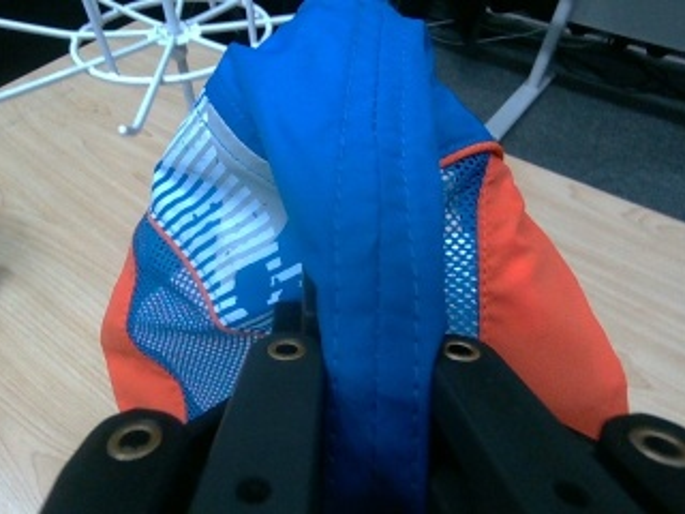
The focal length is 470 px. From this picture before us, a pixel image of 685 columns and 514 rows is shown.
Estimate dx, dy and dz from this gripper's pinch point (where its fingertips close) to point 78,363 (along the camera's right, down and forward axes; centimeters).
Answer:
(-19.5, 7.3, 21.6)

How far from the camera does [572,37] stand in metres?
1.87

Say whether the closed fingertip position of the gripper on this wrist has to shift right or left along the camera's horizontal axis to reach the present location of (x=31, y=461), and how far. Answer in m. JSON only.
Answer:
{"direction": "left", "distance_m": 0.201}

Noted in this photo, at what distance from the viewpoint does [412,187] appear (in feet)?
0.29

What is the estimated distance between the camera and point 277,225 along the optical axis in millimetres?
119

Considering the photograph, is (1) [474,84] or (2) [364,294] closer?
(2) [364,294]

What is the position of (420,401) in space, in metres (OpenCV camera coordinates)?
(0.012, 0.023, 0.075)

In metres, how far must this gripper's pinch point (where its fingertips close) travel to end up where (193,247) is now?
0.04

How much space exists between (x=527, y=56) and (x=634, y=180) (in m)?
0.70

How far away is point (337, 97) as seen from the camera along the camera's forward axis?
0.10m

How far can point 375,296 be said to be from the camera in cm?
8.0

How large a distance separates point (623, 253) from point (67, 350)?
1.519 ft

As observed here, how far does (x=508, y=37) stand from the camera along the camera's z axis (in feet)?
6.09

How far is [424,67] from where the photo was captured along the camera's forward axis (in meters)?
0.10

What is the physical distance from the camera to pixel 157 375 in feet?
0.40

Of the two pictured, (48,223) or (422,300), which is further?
(48,223)

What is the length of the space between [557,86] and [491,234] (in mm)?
1819

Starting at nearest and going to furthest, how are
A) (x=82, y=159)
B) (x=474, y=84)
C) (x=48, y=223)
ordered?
(x=48, y=223), (x=82, y=159), (x=474, y=84)

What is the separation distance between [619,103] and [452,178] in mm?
1829

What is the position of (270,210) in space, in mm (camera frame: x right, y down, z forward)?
(-19, -12, 120)

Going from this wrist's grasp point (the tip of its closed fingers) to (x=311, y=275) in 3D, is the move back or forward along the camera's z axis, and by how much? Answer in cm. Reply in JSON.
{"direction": "back", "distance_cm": 2.7}

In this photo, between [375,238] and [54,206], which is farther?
[54,206]

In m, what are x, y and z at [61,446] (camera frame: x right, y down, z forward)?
(-0.187, 0.126, 0.291)

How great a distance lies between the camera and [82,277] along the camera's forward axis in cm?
37.8

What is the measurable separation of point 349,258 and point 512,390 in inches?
1.28

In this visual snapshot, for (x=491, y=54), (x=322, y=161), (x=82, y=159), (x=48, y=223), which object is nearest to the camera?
(x=322, y=161)

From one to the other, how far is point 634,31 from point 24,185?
159.1cm
